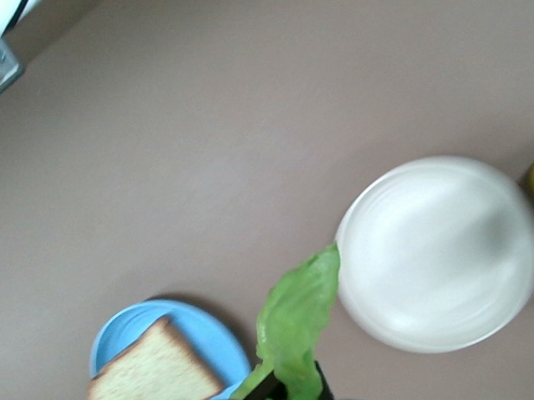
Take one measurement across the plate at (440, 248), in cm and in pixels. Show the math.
Physical size ≈ 20.4 cm
Edges: (434, 158), (445, 350)
Size in the image = √((445 - 434)² + (350 - 158)²) = 192 px
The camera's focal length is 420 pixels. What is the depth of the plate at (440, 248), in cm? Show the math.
Distance from the camera = focal length · physical size / size in the image = 420 · 20.4 / 192 = 44.6 cm
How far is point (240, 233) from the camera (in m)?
0.468
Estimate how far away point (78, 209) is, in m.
0.487
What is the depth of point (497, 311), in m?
0.431
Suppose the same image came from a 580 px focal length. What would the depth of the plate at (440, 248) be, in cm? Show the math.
Distance from the camera = focal length · physical size / size in the image = 580 · 20.4 / 192 = 61.6 cm
